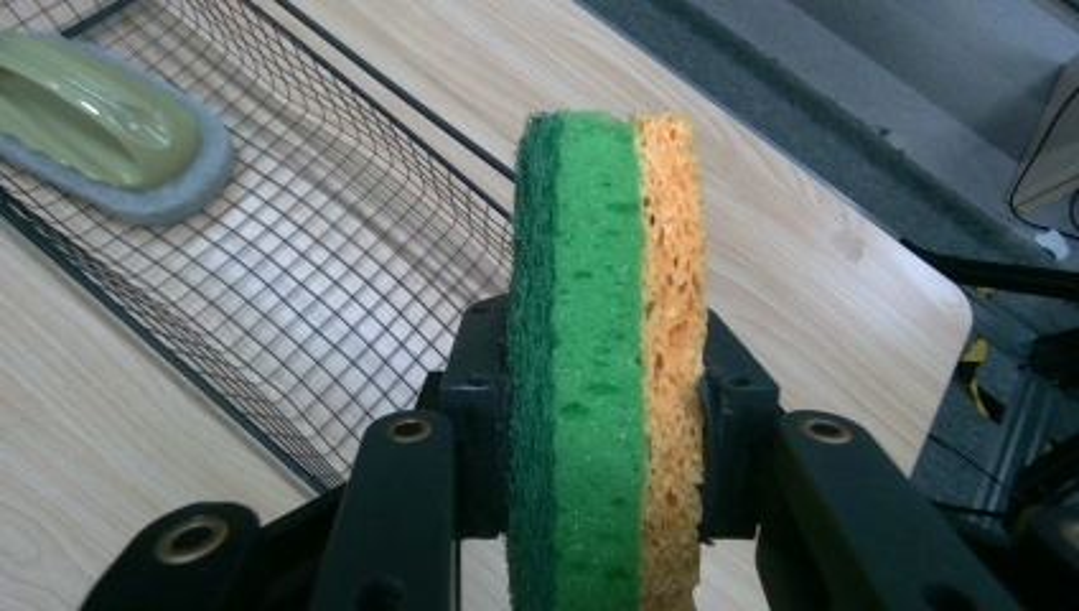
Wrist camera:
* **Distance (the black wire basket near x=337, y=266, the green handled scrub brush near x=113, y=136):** 125 mm
